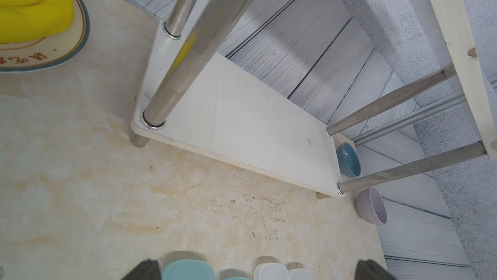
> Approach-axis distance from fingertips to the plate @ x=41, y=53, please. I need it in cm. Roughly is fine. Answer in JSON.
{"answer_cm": 21}
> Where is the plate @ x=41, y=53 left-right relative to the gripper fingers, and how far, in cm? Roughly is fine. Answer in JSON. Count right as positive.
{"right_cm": -25}
